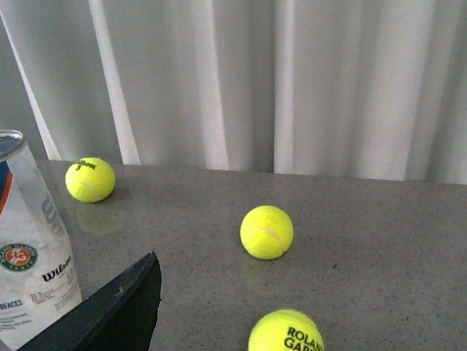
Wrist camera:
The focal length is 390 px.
Measured left/right from the fingertips, the can seen at (18, 243) sits 20 centimetres to the left.
